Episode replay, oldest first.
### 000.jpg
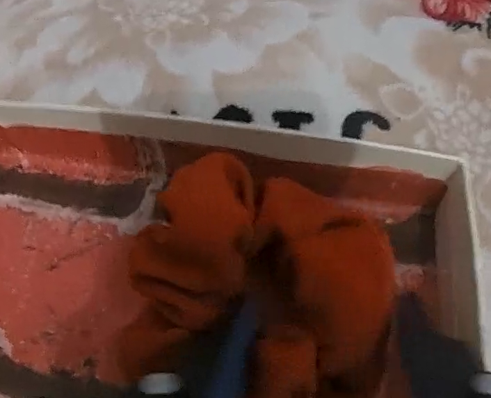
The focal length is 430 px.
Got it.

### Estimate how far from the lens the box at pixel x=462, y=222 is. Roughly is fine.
Around 13 centimetres.

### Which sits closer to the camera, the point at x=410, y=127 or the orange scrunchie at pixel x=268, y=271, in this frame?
The nearer one is the orange scrunchie at pixel x=268, y=271.

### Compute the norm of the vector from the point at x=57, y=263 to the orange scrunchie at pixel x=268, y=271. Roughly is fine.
Estimated: 9 centimetres.

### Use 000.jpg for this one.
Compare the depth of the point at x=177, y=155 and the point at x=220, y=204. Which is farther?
The point at x=177, y=155 is further away.

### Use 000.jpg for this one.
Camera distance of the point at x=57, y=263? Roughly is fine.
16 centimetres or so.

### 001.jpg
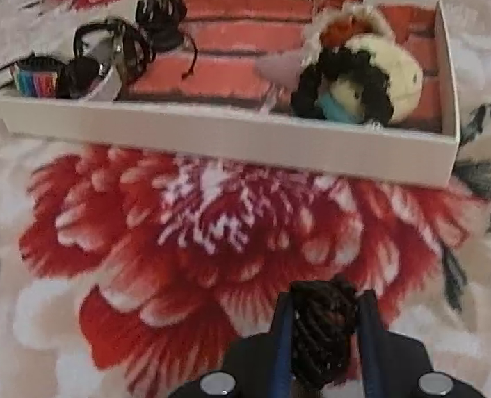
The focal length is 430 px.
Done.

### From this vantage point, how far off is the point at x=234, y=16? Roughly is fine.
Depth: 42 centimetres.

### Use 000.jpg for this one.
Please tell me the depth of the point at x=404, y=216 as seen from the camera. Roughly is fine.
It's 16 centimetres away.

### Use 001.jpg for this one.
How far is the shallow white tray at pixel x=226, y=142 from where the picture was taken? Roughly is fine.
The depth is 24 centimetres.

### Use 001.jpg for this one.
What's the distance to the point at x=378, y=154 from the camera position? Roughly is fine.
22 centimetres, roughly.

